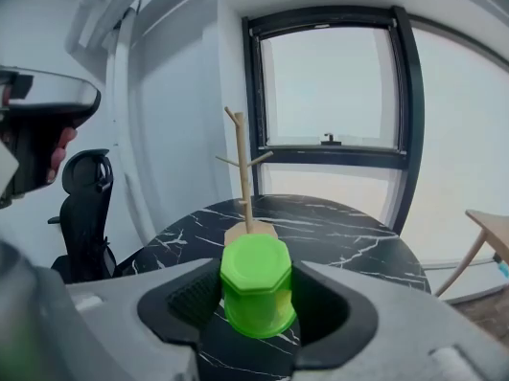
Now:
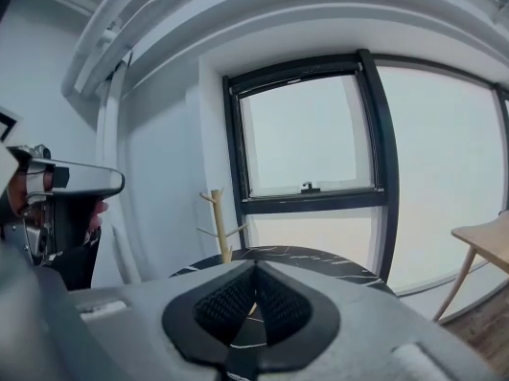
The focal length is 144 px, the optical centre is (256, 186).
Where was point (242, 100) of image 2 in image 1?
[263, 42]
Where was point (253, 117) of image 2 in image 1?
[274, 61]
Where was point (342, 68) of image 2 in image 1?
[375, 21]
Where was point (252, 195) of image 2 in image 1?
[269, 143]
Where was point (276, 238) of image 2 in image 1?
[290, 190]
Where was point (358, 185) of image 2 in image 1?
[380, 144]
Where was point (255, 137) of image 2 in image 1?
[276, 82]
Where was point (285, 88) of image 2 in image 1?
[311, 32]
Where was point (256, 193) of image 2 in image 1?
[273, 142]
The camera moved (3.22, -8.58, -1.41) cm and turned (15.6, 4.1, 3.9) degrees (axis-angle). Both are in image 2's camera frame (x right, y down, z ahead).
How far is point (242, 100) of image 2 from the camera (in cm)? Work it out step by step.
In image 1: (263, 42)
Lens distortion: too large to triangulate
Estimated depth: about 91.9 cm
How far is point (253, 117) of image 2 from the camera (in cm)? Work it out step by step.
In image 1: (274, 61)
Lens distortion: too large to triangulate
Estimated depth: about 93.5 cm
